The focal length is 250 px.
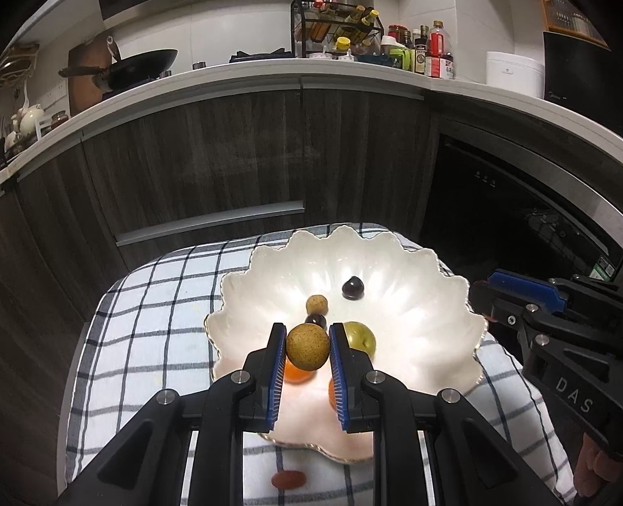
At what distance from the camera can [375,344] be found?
230 millimetres

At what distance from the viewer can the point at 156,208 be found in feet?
1.883

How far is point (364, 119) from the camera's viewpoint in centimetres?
58.2

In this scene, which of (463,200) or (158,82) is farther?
(463,200)

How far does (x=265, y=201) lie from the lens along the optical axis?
65.8 centimetres

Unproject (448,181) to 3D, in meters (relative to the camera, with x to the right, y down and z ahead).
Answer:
(0.394, -0.210, 0.622)

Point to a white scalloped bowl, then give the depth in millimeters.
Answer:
(444, 340), 237 millimeters

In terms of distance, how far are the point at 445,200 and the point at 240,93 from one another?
2.047 ft

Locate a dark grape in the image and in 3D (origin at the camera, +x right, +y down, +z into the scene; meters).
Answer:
(353, 288), at (0.053, 0.045, 0.312)

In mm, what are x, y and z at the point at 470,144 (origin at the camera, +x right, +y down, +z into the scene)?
(405, -282, 496)

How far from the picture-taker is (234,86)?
1.508 ft

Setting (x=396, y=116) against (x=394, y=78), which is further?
(x=396, y=116)

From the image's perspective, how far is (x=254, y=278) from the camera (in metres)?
0.297

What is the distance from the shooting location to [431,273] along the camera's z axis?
0.944 feet

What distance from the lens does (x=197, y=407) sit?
0.062 metres

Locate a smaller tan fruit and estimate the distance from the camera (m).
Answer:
(316,305), 0.288 m

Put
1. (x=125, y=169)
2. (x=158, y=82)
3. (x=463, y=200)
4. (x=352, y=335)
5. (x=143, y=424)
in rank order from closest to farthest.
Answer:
(x=143, y=424)
(x=352, y=335)
(x=158, y=82)
(x=125, y=169)
(x=463, y=200)

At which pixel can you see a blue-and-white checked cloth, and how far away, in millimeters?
[148, 316], 293 millimeters

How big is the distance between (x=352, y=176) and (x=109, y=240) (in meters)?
0.751

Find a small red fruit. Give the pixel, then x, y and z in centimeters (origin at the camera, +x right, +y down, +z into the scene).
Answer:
[289,479], at (-1.8, 18.6, 14.2)

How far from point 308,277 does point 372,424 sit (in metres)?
0.275

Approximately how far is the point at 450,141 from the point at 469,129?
0.285 ft

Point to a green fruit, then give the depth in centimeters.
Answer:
(361, 336), 22.3 centimeters
